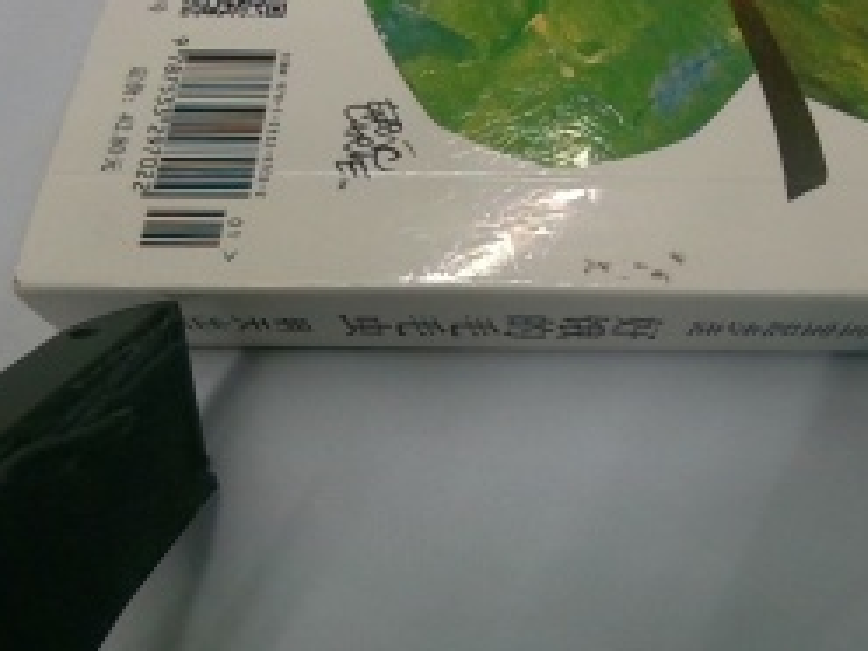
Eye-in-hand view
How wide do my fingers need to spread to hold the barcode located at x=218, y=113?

Approximately 1.1 centimetres

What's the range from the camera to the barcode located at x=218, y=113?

Approximately 8.6 centimetres

